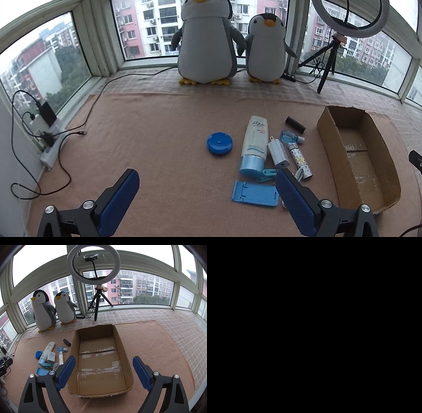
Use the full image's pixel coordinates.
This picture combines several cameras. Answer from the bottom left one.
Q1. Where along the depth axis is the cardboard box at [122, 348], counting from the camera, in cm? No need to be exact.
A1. Roughly 24 centimetres

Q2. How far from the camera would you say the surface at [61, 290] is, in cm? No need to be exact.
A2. Roughly 44 centimetres

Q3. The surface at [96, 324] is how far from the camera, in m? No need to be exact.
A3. Roughly 0.45 metres

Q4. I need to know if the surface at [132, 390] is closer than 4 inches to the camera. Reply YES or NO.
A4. NO

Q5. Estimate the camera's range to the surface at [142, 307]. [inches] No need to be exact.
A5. Roughly 23 inches

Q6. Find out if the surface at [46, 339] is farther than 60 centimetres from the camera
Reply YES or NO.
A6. NO

